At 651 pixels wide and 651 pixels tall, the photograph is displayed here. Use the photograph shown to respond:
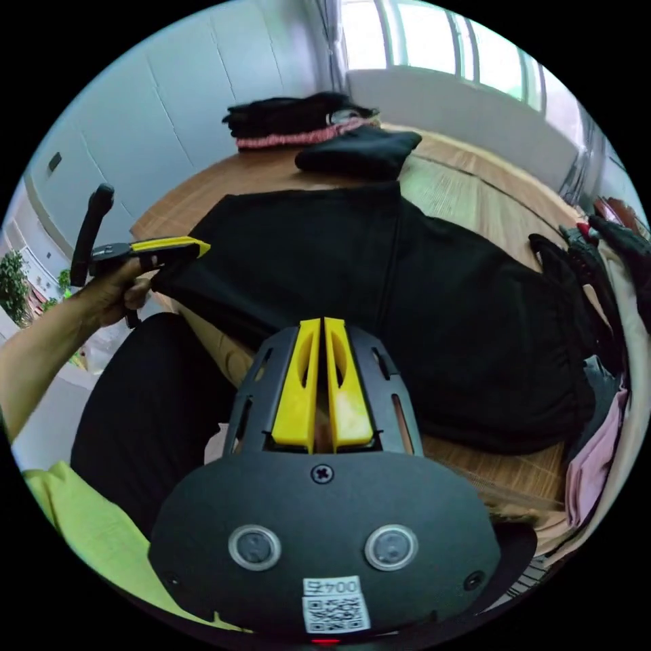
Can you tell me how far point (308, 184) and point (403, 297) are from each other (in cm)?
36.8

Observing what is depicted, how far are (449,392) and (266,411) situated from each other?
5.91 inches

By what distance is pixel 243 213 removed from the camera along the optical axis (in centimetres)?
28.2

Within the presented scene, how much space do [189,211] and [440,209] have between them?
0.641 meters

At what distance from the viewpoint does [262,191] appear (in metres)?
0.375

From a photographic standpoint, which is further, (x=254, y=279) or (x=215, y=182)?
(x=215, y=182)

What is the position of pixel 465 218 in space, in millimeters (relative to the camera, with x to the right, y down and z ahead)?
(272, -221, 274)

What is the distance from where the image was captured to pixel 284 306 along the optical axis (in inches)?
7.66

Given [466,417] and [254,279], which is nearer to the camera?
[466,417]

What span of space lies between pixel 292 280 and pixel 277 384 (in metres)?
0.151

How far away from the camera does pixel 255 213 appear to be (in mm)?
275

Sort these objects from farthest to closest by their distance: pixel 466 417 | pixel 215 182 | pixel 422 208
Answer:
pixel 215 182, pixel 422 208, pixel 466 417

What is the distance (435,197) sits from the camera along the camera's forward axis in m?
0.306

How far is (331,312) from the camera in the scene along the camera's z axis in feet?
0.603

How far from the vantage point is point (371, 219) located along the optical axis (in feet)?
0.788

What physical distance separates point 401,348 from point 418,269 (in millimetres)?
107

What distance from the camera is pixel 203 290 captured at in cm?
21.0

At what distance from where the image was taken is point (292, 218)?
0.254 m

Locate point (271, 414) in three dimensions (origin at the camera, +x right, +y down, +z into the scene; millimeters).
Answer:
(-21, 32, 66)

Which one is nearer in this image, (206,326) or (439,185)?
(206,326)

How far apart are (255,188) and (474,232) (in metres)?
0.506

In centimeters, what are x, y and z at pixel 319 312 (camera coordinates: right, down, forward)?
(-0.8, -1.8, 18.6)

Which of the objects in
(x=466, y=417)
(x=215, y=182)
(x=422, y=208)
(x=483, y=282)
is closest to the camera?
(x=466, y=417)
